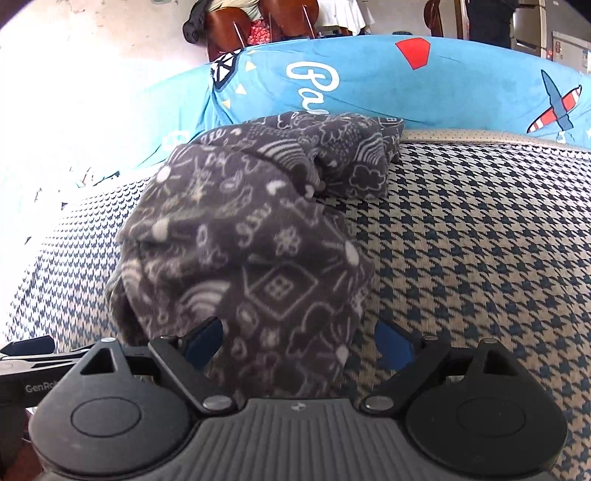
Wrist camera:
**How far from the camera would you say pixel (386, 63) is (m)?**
0.332m.

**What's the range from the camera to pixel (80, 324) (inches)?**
10.2in.

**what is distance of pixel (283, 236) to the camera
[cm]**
14.4cm.

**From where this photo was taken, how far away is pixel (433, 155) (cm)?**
33.1cm.

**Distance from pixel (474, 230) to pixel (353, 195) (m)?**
0.135m.

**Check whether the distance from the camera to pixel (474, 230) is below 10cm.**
No.

